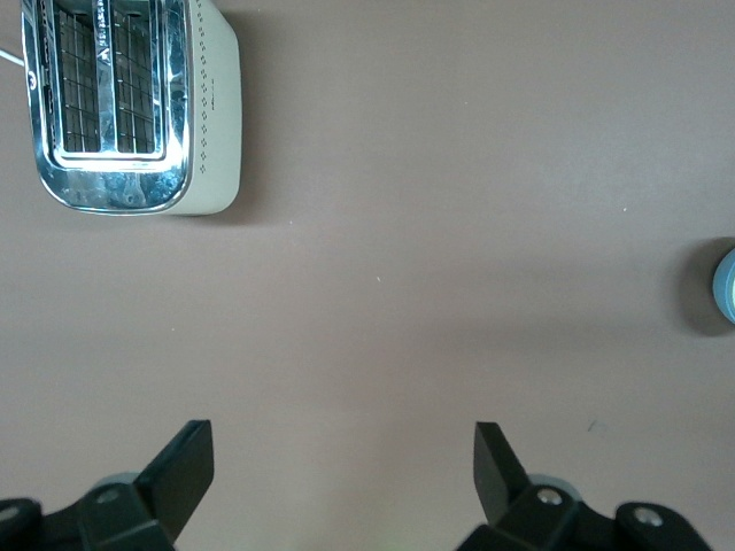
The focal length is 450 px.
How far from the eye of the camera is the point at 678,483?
0.648m

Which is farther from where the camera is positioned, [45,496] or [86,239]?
[45,496]

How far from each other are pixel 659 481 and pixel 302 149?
0.698 m

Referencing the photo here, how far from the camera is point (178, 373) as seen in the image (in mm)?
634

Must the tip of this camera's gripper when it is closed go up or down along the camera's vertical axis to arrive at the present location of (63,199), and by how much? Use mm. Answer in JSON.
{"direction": "up", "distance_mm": 142}

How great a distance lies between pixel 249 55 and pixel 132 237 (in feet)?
0.947

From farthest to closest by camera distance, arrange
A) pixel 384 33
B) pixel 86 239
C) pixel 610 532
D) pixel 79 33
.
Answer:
pixel 86 239 > pixel 384 33 > pixel 79 33 > pixel 610 532

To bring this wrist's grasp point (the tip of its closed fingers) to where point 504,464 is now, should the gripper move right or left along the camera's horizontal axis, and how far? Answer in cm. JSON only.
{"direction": "right", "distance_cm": 4.7}

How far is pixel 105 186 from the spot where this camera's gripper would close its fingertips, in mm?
393

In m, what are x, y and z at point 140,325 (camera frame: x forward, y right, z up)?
(0.624, -0.325, -0.063)

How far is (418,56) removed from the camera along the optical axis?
567 mm

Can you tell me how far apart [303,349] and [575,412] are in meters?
0.399

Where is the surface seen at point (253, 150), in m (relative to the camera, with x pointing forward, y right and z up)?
(0.587, -0.156, 0.171)

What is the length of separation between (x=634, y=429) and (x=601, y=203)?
330 millimetres

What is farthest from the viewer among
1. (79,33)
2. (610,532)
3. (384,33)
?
(384,33)

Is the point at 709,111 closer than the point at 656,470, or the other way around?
the point at 709,111

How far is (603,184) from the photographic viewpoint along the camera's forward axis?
587 mm

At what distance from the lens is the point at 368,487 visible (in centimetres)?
65.5

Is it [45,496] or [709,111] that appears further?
[45,496]

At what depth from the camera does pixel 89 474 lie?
659mm

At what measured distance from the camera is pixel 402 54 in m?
0.567

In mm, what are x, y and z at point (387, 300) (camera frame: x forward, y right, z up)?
(614, 23, -27)

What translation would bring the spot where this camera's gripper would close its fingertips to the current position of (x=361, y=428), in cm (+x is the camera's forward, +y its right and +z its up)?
(47.8, -0.4, -15.2)

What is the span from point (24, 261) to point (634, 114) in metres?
0.846

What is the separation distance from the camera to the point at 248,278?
0.612 metres

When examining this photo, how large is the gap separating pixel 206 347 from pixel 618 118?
63.5 cm

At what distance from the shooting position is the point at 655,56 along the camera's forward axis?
56.3 cm
